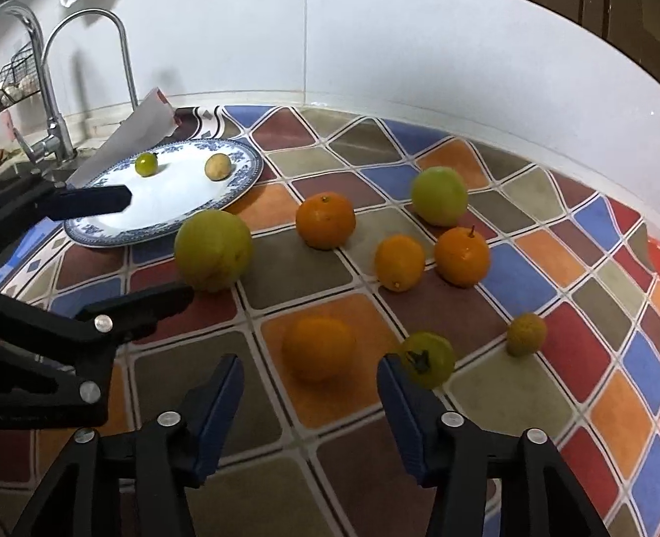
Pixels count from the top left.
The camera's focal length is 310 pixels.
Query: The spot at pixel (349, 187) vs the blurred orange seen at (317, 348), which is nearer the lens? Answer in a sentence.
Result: That would be the blurred orange seen at (317, 348).
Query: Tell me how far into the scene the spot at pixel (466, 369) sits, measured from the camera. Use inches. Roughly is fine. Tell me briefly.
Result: 6 inches from the camera.
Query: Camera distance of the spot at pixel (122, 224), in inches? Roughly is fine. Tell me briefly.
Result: Roughly 9 inches from the viewpoint.
